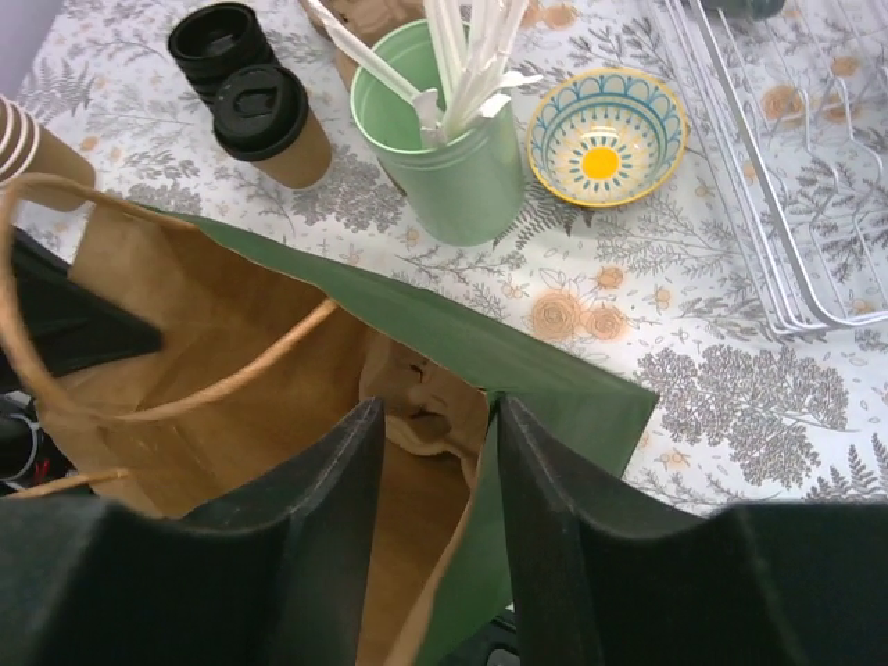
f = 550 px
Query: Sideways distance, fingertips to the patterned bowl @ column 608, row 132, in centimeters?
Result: right by 14.3 cm
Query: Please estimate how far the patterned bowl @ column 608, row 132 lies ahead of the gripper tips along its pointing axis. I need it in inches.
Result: 14.3 in
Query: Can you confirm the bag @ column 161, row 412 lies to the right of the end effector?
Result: no
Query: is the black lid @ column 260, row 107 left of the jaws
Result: yes
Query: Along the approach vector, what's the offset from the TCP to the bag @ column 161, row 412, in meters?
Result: 0.062 m
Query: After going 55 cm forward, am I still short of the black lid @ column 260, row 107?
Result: no
